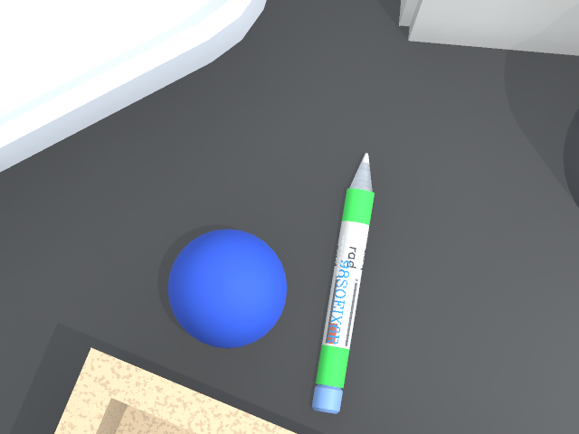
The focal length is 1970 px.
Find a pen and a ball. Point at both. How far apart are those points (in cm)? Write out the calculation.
Pen: pixel (344, 292), depth ~ 63.3 cm
Ball: pixel (227, 288), depth ~ 60.4 cm
Gap across the image ~ 3.7 cm
Depth gap = 63.3 - 60.4 = 2.9 cm
Total distance = sqrt(gap across the image**2 + depth gap**2) = sqrt(3.7**2 + 2.9**2) = 4.7 cm
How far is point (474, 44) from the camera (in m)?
0.648
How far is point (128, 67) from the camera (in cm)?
61.1
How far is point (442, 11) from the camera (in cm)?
60.2
